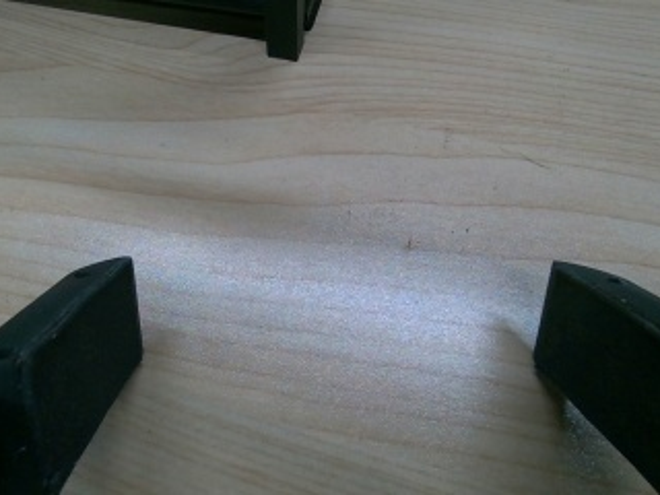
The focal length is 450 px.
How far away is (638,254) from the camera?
8.4 centimetres

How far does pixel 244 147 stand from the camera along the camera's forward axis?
9.0cm

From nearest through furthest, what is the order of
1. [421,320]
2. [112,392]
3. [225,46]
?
[112,392] < [421,320] < [225,46]

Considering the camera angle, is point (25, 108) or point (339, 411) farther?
point (25, 108)

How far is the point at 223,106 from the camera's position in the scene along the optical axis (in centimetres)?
9.4

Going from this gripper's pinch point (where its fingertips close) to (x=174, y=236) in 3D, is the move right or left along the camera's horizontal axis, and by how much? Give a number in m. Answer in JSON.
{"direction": "left", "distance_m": 0.029}

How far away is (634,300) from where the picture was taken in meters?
0.054

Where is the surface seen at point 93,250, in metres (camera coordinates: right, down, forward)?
(-0.042, 0.001, 0.077)

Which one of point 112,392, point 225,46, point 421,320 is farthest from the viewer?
point 225,46

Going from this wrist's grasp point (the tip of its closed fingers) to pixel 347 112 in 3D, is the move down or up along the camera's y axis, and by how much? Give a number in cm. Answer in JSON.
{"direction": "up", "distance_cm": 3.7}

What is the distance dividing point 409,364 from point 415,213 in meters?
0.028

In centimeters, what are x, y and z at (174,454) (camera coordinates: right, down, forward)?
(-2.3, 3.1, 6.4)

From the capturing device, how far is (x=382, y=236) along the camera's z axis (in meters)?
0.083

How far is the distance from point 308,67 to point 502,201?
0.051 metres

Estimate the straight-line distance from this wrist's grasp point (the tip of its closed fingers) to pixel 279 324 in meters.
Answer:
0.040

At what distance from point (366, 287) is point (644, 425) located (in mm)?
41

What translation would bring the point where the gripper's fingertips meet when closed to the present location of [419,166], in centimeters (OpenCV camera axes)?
(1.7, -2.5, -2.2)

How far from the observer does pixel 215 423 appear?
0.067 metres

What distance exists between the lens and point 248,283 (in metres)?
0.077

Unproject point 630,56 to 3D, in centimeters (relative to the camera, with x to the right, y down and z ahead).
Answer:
(6.8, -4.4, 10.7)

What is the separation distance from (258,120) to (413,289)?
0.047m

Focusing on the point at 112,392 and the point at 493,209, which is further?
the point at 493,209

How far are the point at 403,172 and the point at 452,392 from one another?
0.138 ft

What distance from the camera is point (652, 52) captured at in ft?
0.354

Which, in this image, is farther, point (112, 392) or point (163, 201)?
point (163, 201)

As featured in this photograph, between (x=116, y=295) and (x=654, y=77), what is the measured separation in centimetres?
11.9

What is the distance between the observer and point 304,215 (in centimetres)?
8.4
